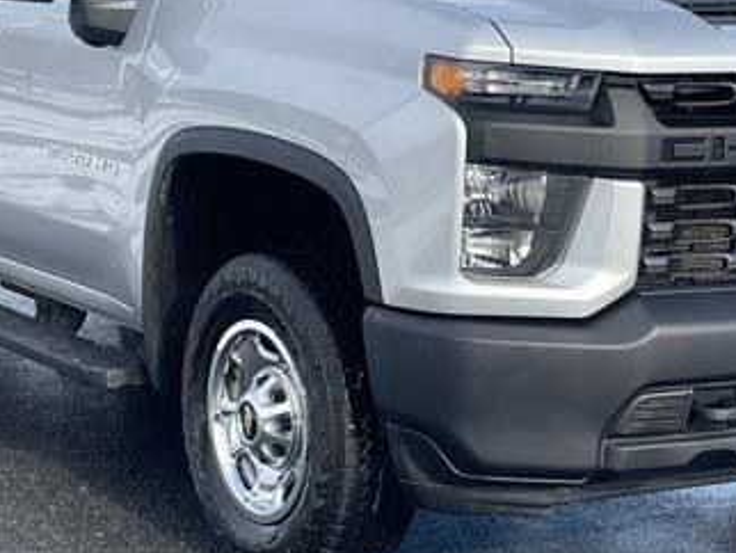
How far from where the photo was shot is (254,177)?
209 inches

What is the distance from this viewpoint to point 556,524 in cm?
582

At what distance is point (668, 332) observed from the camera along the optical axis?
4383mm

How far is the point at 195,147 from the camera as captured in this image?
5.15m

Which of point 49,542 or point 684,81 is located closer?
point 684,81

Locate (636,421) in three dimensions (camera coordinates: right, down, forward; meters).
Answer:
(0.56, 0.30, 4.47)

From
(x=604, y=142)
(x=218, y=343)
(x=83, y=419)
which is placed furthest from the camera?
(x=83, y=419)

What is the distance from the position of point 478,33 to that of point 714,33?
1.68 feet

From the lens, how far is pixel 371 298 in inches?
182

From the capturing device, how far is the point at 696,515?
5.92 m

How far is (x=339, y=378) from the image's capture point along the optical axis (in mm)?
4813

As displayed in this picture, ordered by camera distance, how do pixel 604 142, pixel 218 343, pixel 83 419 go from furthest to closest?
pixel 83 419 → pixel 218 343 → pixel 604 142

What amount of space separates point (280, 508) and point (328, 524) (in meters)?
0.22

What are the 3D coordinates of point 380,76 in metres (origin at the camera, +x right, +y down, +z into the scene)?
(0.03, -0.43, 4.59)

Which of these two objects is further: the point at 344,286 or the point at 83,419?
the point at 83,419

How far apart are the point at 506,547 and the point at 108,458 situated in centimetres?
139

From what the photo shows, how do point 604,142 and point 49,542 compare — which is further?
point 49,542

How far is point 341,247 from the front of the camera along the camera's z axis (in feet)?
16.7

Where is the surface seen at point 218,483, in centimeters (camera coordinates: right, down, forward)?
(-37, 51, 530)

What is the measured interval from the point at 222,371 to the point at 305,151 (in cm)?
74

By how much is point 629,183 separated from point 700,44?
1.10ft

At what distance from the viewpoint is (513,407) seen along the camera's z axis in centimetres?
442

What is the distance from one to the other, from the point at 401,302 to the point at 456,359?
201mm
